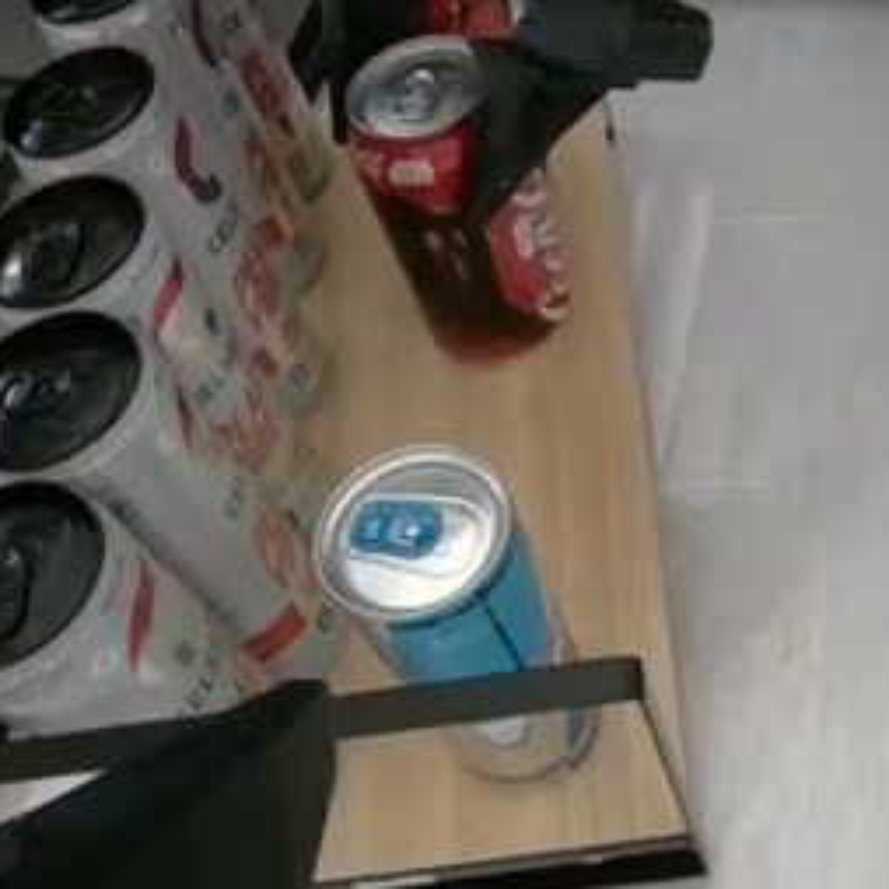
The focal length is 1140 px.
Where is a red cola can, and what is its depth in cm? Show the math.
Pixel: (481, 260)
Endpoints: (392, 47), (532, 345)
Span in pixels = √((532 − 392)² + (345 − 47)²) = 329 px
Physical span ≈ 12.9 cm
Depth = focal length × physical span ÷ span in pixels = 1140 × 12.9 ÷ 329 = 44.7 cm
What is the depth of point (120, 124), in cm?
36.6
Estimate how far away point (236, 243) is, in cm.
41.9
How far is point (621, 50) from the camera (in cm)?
33.3
